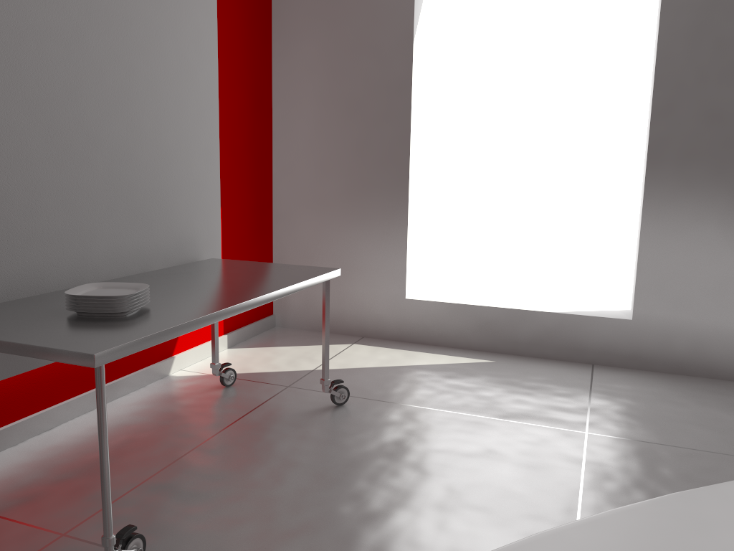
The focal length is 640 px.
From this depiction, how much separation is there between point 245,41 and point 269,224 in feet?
3.96

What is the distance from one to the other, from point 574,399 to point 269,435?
157 centimetres

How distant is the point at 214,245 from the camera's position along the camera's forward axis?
11.0 ft

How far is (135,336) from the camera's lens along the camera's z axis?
174 centimetres

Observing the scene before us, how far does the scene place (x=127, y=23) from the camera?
8.64ft

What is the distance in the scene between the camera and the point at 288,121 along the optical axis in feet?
14.3

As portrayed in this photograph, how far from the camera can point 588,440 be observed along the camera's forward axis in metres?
2.77

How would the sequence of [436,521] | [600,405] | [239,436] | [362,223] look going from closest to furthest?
[436,521]
[239,436]
[600,405]
[362,223]

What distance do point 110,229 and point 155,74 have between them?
73 centimetres

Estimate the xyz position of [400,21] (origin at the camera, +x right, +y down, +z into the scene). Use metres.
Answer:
(0.21, -1.59, 3.98)

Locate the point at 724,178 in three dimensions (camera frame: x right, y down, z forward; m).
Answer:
(1.95, -0.53, 3.48)

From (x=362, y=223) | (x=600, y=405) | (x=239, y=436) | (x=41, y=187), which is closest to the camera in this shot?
(x=41, y=187)

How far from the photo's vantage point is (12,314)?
77.1 inches

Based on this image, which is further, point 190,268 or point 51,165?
point 190,268

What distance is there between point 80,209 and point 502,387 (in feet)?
7.36

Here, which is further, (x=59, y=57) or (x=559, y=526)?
(x=59, y=57)

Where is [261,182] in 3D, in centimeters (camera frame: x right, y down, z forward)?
(-72, -63, 432)

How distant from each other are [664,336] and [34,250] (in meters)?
3.28

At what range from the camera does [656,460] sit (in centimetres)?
258

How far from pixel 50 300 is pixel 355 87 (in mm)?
2573

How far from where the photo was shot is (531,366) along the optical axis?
3814mm

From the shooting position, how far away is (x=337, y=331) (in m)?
4.46

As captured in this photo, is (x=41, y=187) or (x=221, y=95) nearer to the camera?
(x=41, y=187)
